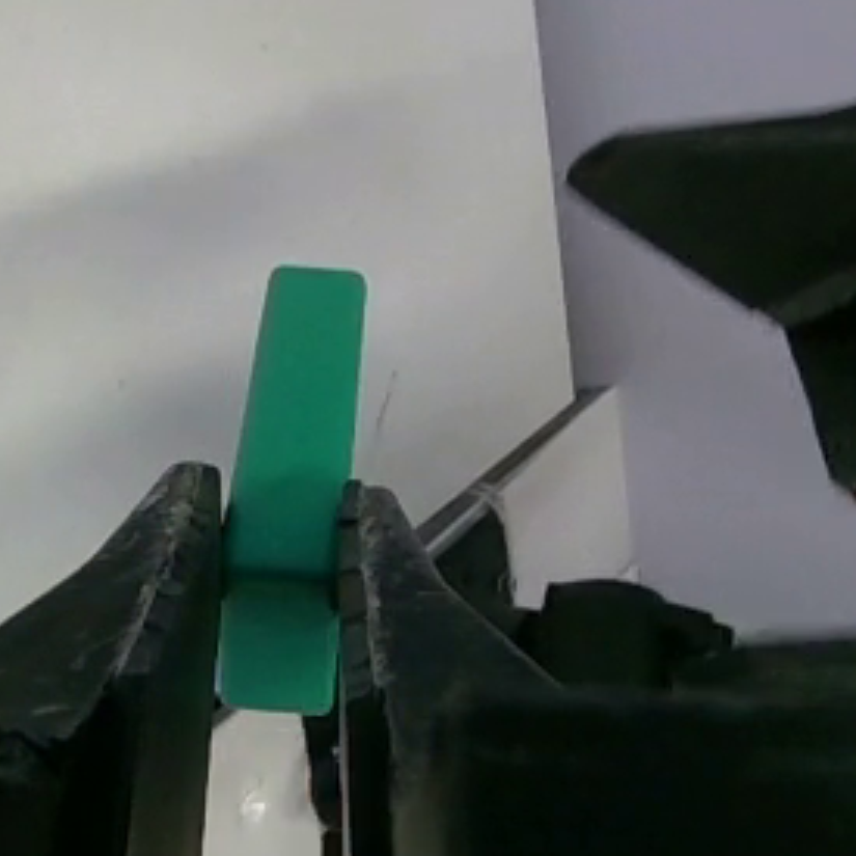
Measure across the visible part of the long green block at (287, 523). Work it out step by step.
Actual span ≈ 6.4 cm
Edge pixels: (272, 707), (308, 270)
Span in the image = √((308 - 272)² + (707 - 270)²) = 438 px
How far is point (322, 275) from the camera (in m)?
0.186
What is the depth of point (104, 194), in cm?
43.9
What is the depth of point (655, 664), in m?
0.518
